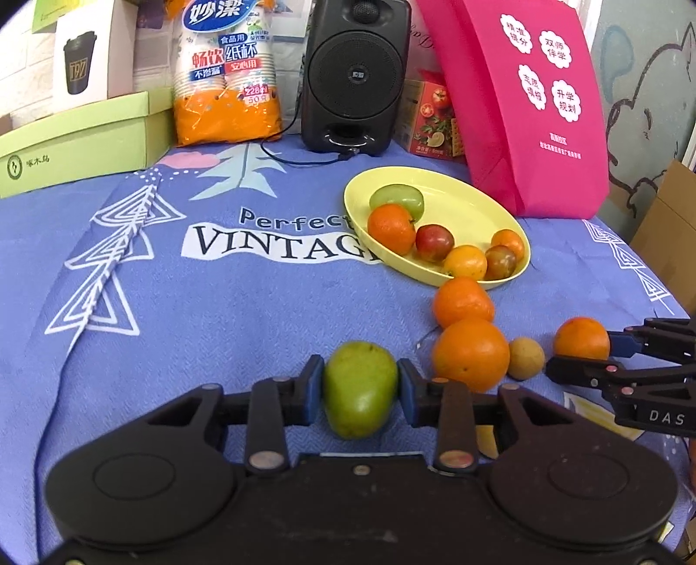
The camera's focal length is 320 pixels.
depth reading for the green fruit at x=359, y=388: 0.12 metres
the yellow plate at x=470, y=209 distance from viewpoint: 0.35 metres
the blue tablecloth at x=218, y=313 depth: 0.18 metres
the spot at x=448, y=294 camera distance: 0.19 metres
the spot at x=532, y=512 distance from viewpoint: 0.04 metres
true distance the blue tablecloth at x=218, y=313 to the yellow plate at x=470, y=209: 0.29 metres
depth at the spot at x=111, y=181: 0.27 metres
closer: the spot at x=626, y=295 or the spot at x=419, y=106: The spot at x=626, y=295
